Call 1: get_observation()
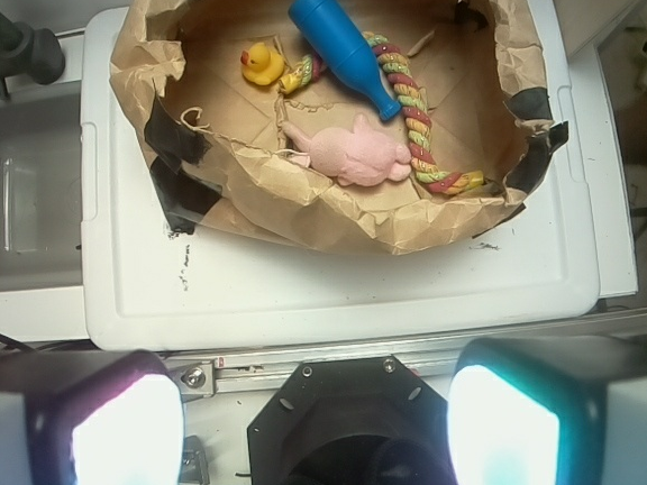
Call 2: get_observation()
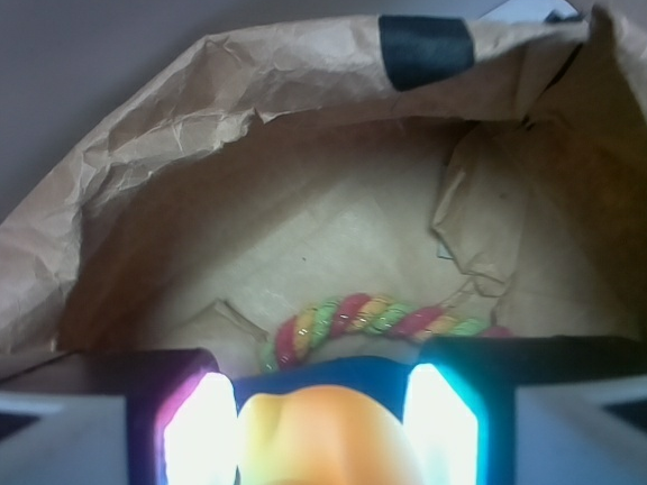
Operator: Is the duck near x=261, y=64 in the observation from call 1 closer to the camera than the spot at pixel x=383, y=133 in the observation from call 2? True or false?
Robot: False
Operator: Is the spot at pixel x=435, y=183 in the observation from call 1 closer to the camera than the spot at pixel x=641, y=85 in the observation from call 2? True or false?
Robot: False
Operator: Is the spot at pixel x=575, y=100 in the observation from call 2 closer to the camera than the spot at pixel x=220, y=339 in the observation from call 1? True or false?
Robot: True
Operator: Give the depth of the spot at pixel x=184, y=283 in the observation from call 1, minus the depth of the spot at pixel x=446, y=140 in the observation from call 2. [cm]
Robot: 10.5
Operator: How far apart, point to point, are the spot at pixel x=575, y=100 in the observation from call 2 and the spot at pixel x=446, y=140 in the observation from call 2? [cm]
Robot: 6.7
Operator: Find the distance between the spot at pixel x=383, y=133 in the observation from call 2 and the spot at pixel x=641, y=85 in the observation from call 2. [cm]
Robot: 10.9
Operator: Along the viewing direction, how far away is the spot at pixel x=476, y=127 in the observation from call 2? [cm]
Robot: 18.4
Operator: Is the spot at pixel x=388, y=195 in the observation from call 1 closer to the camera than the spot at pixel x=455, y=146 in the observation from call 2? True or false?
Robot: False
